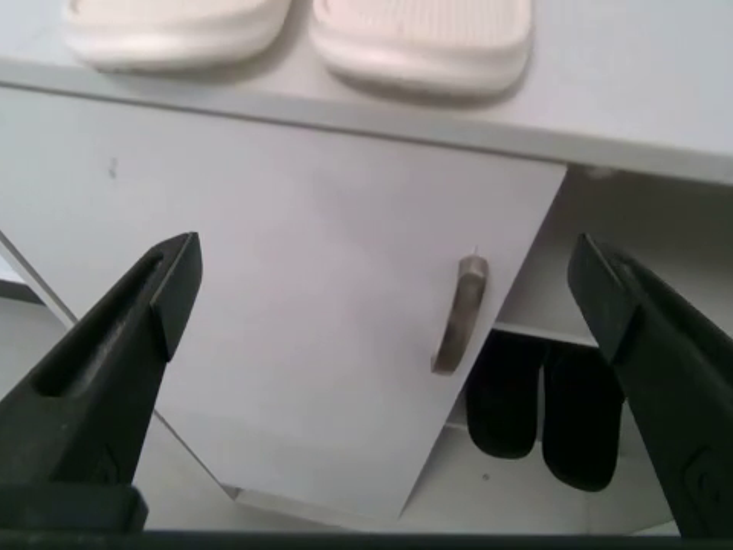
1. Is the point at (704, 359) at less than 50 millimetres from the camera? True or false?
False.
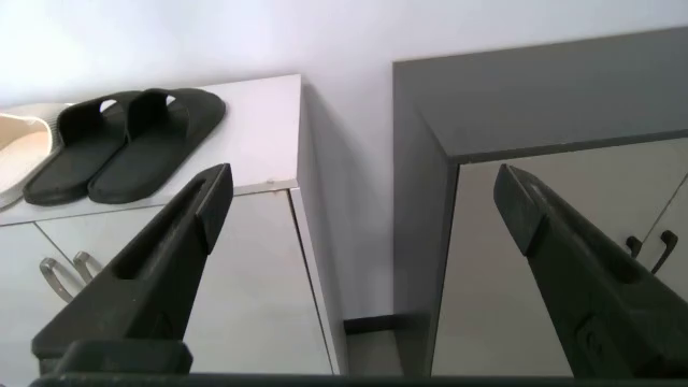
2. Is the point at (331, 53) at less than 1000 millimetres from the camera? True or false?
True.
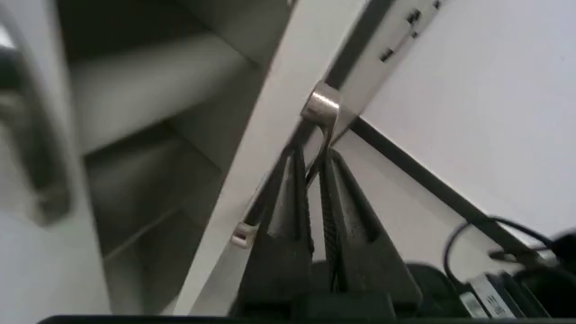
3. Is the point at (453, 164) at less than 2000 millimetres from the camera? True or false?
True.
